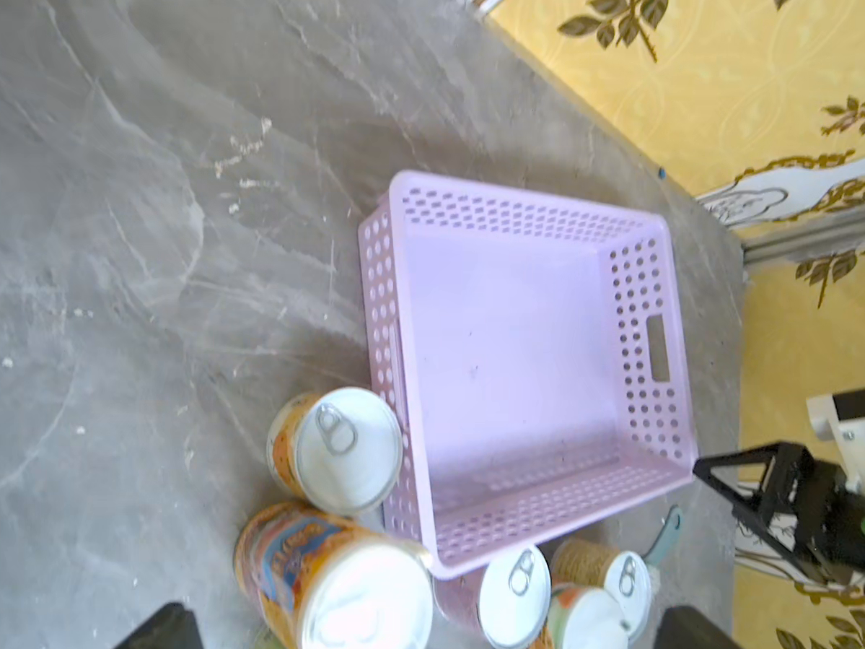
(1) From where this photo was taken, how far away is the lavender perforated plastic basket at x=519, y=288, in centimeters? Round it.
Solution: About 49 centimetres
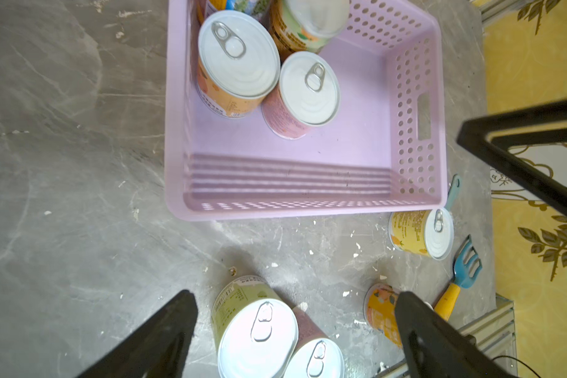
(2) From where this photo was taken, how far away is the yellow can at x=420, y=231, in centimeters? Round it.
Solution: About 31 centimetres
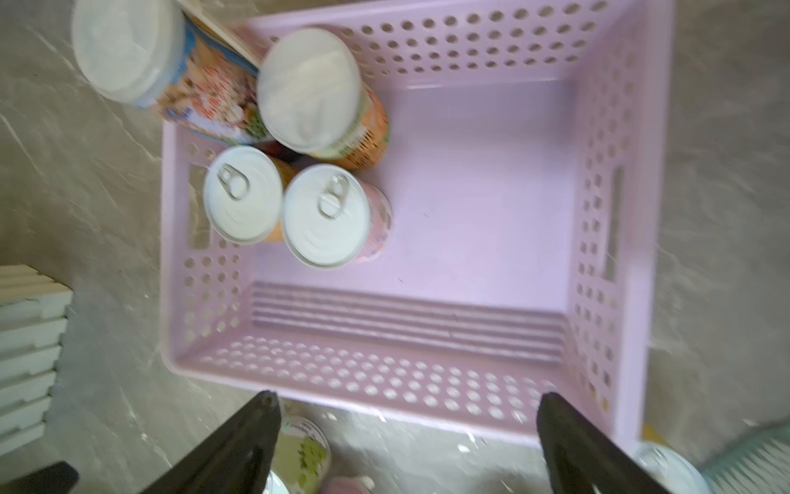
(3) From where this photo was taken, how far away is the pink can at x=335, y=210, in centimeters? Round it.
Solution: About 22 centimetres
